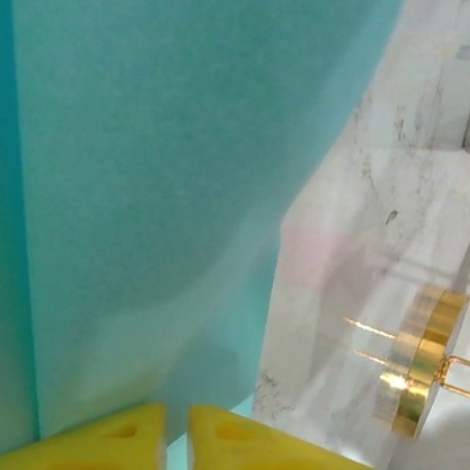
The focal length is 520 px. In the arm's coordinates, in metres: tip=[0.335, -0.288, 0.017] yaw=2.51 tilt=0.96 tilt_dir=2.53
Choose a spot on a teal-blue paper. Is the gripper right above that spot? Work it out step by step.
Teal-blue paper: pixel (189, 85)
Going straight down, the gripper lands at: (148, 415)
Offset right in the picture ≈ 0.009 m
Offset up in the picture ≈ 0.060 m
Picture right, in the arm's axes = (cos(yaw), sin(yaw)) = (cos(2.51), sin(2.51)) = (-0.807, 0.590)
Picture up, in the arm's axes = (-sin(yaw), cos(yaw)) = (-0.590, -0.807)
Move = offset right × picture right + offset up × picture up = 0.009 × (-0.807, 0.590) + 0.060 × (-0.590, -0.807) = (-0.043, -0.043) m
Goal = tip + move = (0.335, -0.288) + (-0.043, -0.043) = (0.292, -0.331) m
Length of the move = √((-0.043)² + (-0.043)²) = 0.061 m
Lined up (within 0.02 m)? 0.061 ≥ 0.02, so no
